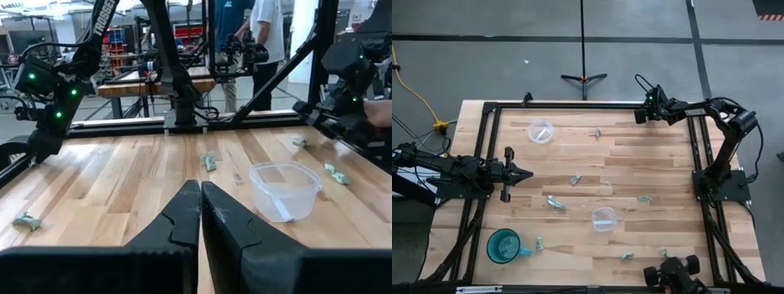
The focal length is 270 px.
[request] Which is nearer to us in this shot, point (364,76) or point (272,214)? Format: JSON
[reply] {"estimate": "point (272,214)"}
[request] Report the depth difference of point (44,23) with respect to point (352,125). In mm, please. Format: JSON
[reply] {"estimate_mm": 3560}
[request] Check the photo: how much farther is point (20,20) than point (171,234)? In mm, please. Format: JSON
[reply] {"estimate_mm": 3836}
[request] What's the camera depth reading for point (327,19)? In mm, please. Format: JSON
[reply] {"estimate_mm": 694}
